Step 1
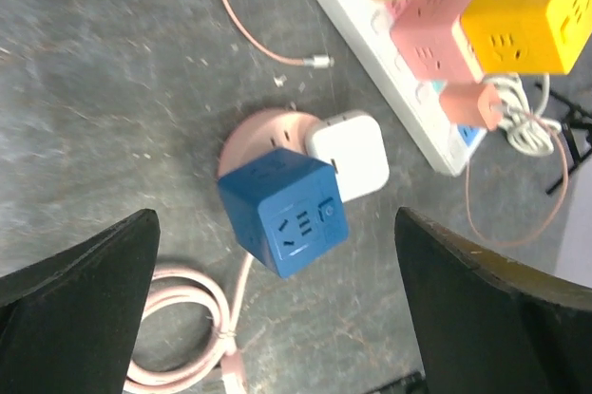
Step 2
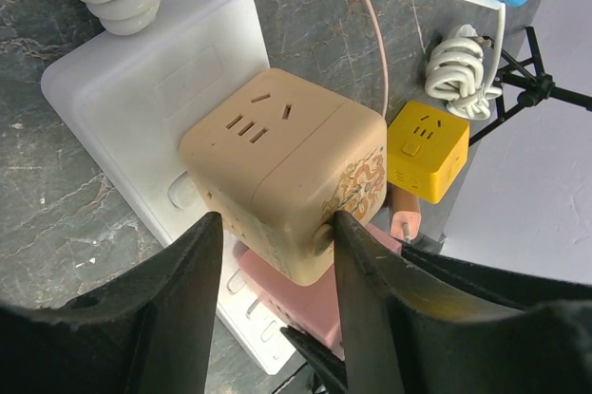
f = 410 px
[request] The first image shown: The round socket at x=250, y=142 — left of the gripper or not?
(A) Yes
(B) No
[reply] A
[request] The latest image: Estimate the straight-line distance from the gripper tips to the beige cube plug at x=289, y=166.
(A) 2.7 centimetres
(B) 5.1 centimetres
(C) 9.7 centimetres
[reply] A
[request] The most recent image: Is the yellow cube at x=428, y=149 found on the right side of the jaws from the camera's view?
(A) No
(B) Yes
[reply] B
